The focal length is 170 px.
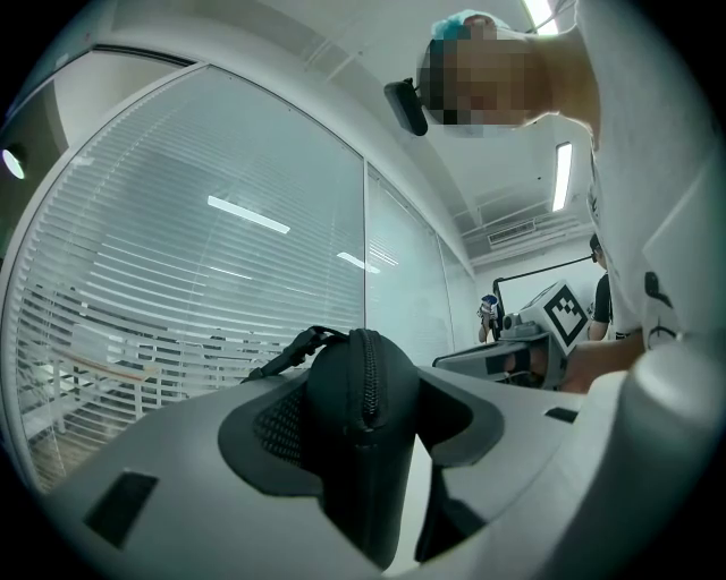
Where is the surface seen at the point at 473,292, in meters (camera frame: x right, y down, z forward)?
(1.990, 0.116, 2.762)

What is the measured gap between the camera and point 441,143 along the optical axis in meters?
1.54

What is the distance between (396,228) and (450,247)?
1380 mm

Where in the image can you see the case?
(361, 397)

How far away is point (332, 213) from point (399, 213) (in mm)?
668

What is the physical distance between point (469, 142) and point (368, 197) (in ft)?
6.05

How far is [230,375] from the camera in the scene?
0.29 m

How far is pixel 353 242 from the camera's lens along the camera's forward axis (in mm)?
698

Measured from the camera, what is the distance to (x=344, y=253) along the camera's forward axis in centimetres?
64.7

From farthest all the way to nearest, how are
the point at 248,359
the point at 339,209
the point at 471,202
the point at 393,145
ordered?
the point at 471,202
the point at 393,145
the point at 339,209
the point at 248,359

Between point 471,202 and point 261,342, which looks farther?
point 471,202

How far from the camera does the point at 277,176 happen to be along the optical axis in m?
0.48

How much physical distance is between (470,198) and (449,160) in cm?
86.9

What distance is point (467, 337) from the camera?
71.21 inches

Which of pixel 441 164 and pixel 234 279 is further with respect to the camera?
pixel 441 164

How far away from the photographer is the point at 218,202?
0.34 meters

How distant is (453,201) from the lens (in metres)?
2.43

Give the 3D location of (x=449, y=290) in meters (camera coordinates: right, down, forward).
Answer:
(0.858, 0.041, 1.581)
